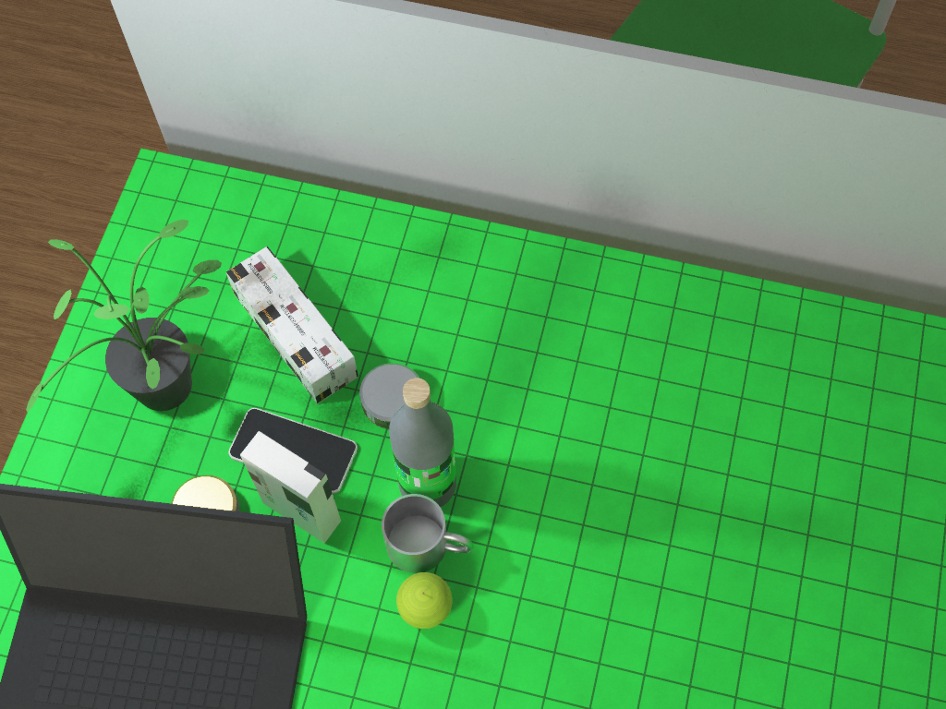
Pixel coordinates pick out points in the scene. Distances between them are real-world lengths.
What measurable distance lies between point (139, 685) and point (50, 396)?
0.426 meters

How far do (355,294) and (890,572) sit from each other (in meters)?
0.804

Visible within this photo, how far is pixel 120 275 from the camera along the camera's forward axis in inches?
73.33

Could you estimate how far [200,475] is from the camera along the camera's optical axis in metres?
1.698

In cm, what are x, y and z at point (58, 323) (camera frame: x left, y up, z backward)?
(87.7, 6.6, -277.9)

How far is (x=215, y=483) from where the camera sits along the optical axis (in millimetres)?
1690

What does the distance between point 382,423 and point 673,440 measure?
38.9 cm

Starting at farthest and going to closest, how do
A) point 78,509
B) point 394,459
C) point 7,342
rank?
point 7,342 > point 394,459 > point 78,509

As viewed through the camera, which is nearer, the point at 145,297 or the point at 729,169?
the point at 145,297

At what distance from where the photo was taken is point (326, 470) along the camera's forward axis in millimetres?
1725

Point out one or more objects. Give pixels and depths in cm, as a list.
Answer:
- box [293, 324]: 175.1 cm
- can [384, 391]: 174.3 cm

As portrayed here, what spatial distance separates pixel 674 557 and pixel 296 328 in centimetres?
57.9

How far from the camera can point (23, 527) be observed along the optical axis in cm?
154.7

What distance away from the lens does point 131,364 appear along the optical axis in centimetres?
169.5

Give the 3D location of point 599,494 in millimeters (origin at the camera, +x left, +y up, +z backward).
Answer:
(-165, -183, -1715)

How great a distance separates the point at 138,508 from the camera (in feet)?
4.871

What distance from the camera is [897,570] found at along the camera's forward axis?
1668mm

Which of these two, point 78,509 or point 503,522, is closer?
point 78,509
